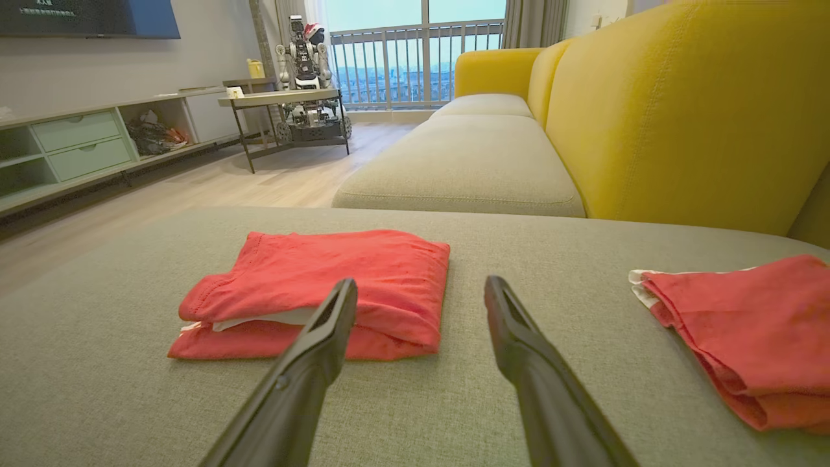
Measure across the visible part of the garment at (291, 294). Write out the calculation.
Real size ≈ 20.6 cm
Endpoints: (187, 294), (442, 295)
Size in the image = √((442 − 187)² + (295 − 294)²) = 255 px
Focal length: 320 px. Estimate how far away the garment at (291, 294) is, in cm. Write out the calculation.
Distance from the camera = focal length × real size ÷ size in the image = 320 × 20.6 ÷ 255 = 25.9 cm
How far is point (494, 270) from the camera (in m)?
0.323
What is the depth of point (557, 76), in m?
1.291
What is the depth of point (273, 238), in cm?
32.8
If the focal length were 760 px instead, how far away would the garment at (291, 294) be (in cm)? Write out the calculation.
Distance from the camera = focal length × real size ÷ size in the image = 760 × 20.6 ÷ 255 = 61.4 cm
